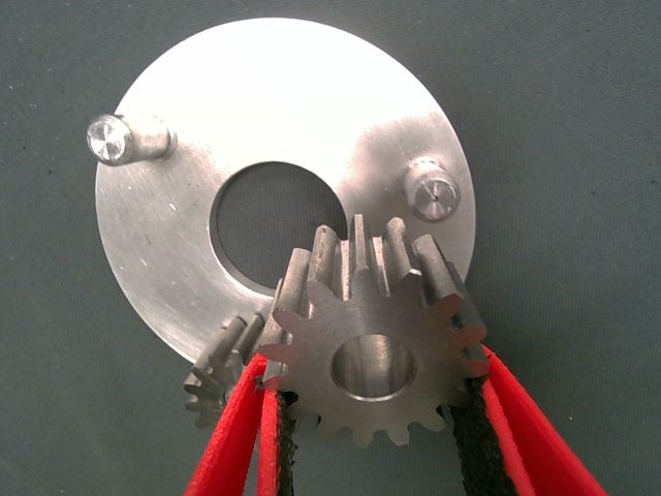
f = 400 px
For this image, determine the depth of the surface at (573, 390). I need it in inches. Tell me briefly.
It's 6.2 inches away.
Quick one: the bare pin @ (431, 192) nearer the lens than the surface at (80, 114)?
Yes
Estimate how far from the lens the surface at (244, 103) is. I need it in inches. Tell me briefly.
About 5.1 inches from the camera.
